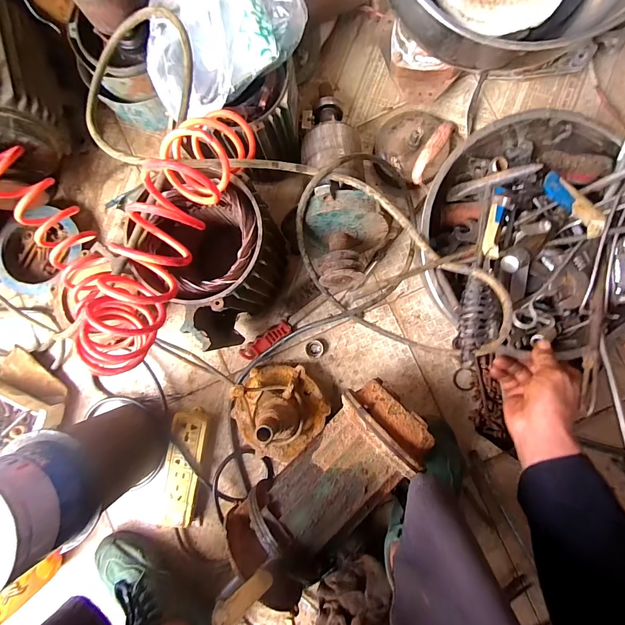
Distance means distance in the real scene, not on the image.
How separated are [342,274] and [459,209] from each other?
20.2 cm

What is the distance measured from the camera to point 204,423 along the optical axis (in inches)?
22.51

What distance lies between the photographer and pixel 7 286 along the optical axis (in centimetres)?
59.2

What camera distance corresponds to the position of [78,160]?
63.4 cm

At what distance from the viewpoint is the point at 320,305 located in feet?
1.928

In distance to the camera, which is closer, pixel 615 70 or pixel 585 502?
pixel 585 502

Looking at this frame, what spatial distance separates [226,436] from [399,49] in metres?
0.697

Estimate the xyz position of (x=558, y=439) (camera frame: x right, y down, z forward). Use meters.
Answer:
(0.259, 0.133, 0.359)

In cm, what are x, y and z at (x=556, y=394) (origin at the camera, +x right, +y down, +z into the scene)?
(26.8, 9.0, 37.5)

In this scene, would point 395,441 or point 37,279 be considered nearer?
point 395,441

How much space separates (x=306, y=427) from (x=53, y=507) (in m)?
0.332

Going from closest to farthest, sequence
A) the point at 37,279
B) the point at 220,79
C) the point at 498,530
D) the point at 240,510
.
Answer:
the point at 220,79, the point at 240,510, the point at 498,530, the point at 37,279

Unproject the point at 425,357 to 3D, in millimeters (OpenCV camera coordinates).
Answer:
(191, 76, 576)

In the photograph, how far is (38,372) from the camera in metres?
0.596

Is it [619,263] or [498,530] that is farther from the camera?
[498,530]

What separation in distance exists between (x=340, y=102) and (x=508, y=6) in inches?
10.52

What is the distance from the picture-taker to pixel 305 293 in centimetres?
56.6

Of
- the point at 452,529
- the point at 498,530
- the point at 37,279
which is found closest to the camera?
the point at 452,529

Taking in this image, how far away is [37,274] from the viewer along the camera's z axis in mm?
620

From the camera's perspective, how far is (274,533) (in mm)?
437

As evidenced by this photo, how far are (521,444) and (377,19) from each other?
0.701 meters

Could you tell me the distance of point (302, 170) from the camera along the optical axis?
1.410ft

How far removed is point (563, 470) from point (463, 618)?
0.182m
